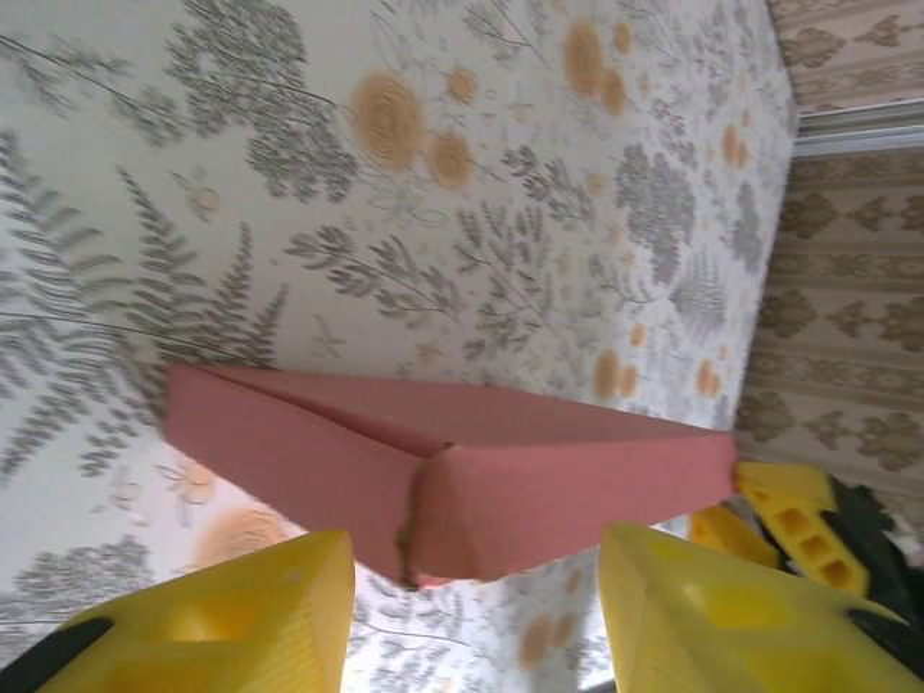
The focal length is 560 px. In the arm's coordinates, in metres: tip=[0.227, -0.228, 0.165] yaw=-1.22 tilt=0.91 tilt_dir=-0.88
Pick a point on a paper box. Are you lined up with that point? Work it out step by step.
Paper box: at (478, 462)
Going straight down, the gripper lands at: (133, 402)
Gap right in the picture ≈ 0.019 m
Gap up in the picture ≈ 0.006 m, ignoring height (the point only appears below the landing spot because of the viewpoint)
Picture right, in the arm's axes = (cos(yaw), sin(yaw)) = (cos(-1.22), sin(-1.22)) = (0.344, -0.939)
Picture up, in the arm's axes = (-sin(yaw), cos(yaw)) = (0.939, 0.344)
Move = gap right × picture right + gap up × picture up = 0.019 × (0.344, -0.939) + 0.006 × (0.939, 0.344) = (0.012, -0.016) m
Goal = tip + move = (0.227, -0.228) + (0.012, -0.016) = (0.239, -0.244) m
Distance to move = √(0.012² + (-0.016)²) = 0.02000 m
Lined up (within 0.02 m)? 0.02000 ≥ 0.02, so no
